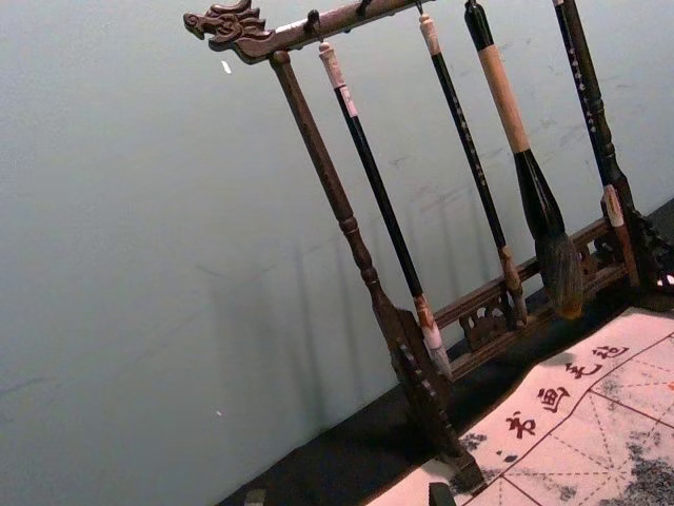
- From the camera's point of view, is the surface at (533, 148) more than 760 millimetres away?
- Nope.
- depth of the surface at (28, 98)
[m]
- The camera is 0.304 metres from the surface at (28, 98).
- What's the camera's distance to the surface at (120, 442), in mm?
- Roughly 352 millimetres from the viewpoint.
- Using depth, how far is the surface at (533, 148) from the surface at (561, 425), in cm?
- 30.5 centimetres or so.
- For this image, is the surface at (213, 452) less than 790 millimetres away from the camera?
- Yep.
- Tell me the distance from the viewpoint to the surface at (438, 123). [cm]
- About 40.2 centimetres from the camera.
